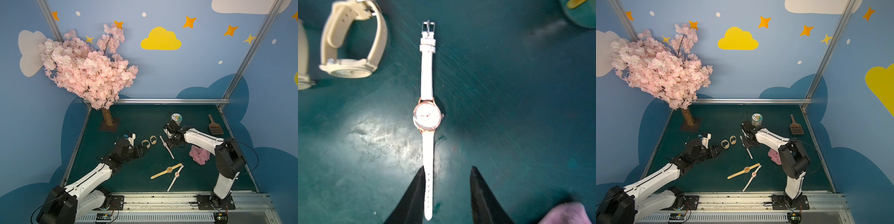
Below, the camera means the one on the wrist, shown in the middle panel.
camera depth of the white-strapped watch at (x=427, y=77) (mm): 126
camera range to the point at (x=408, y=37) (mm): 126
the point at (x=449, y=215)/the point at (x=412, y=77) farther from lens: point at (x=449, y=215)
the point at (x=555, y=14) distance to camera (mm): 130
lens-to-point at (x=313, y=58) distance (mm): 124
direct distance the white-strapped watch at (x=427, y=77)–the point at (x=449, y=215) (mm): 158
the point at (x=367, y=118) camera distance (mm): 137
